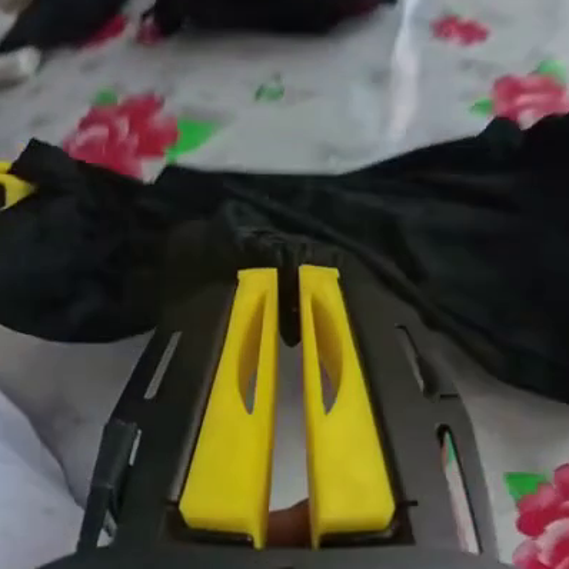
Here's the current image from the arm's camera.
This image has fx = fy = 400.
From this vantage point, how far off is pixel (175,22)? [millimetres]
around 671 mm
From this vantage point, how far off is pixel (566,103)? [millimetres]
around 495 mm
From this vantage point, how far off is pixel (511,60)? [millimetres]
around 550 mm
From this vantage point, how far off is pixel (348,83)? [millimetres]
around 578 mm
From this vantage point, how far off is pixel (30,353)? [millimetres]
around 479 mm
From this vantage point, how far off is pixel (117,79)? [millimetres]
around 708 mm
